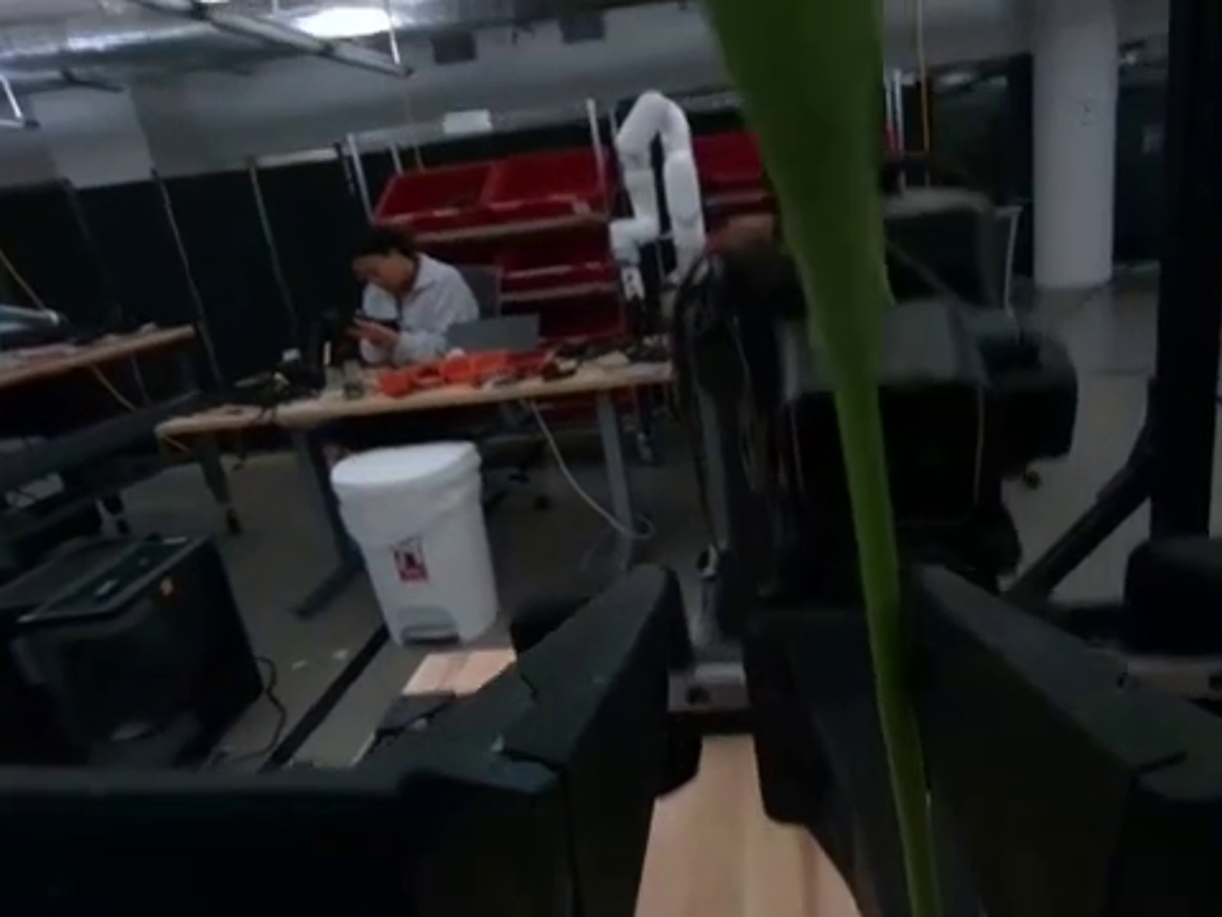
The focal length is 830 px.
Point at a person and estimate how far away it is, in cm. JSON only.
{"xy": [411, 294], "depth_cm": 321.7}
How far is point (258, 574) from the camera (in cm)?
339.6
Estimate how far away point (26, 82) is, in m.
4.514
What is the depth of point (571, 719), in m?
0.065
